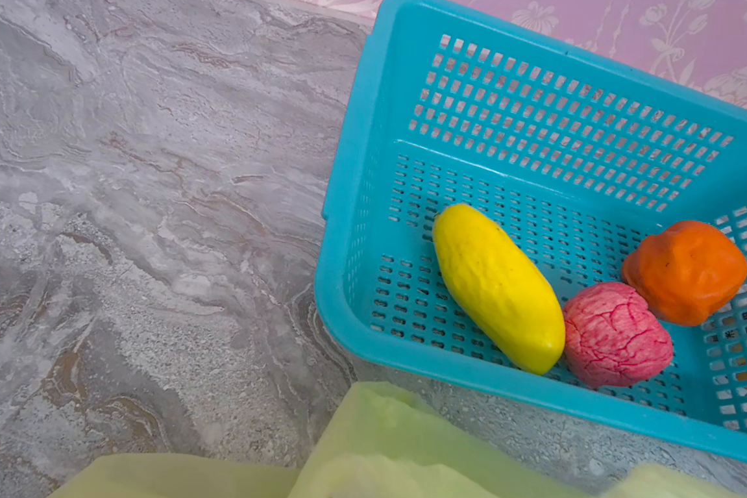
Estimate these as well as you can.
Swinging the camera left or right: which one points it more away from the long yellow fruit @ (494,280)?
Left.
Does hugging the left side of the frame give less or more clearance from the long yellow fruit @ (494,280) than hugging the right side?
More.
